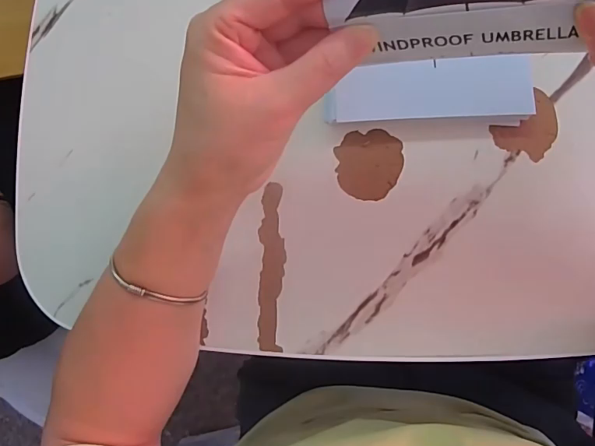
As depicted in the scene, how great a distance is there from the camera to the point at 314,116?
0.280 m

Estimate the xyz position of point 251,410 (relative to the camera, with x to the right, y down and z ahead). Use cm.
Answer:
(-4.8, 19.6, 47.2)

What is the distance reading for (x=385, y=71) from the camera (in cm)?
26.1

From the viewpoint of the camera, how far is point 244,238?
291 mm

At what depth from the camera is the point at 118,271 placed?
0.784 feet

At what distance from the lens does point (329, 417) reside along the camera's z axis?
1.203 feet

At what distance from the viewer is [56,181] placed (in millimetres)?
308

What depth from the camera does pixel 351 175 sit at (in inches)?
11.02

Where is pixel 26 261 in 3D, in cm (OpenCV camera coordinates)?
(-20.2, 3.0, 31.7)

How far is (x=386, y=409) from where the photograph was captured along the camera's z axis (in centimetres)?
35.2

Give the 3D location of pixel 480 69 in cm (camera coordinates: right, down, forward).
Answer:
(10.7, -8.9, 25.6)

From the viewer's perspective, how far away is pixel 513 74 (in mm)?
253
